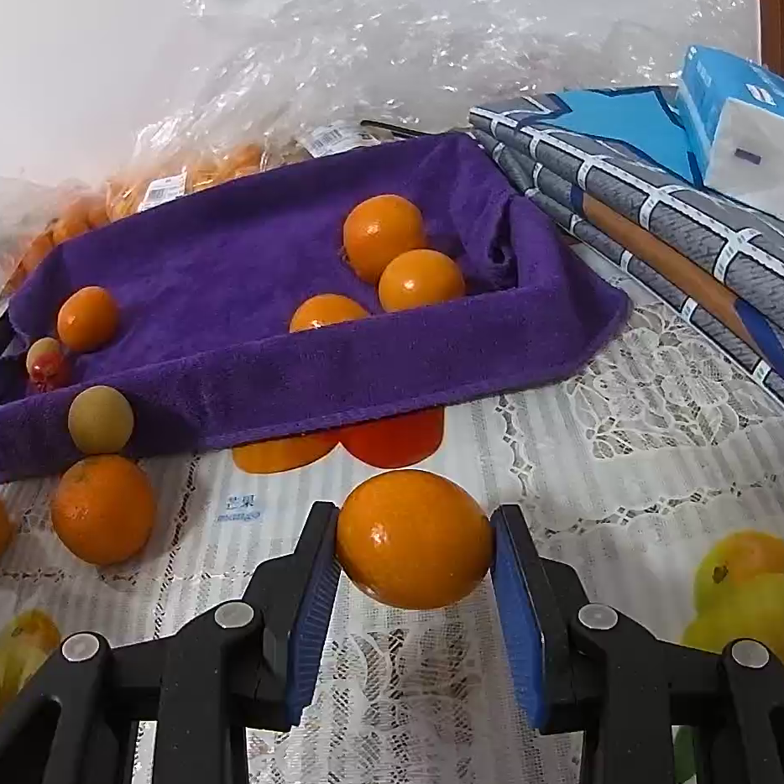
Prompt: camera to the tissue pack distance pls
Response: Around 197 millimeters.

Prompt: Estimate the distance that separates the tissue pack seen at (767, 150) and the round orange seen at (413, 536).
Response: Around 252 millimeters.

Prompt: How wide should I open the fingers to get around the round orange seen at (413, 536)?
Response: Around 33 millimeters.

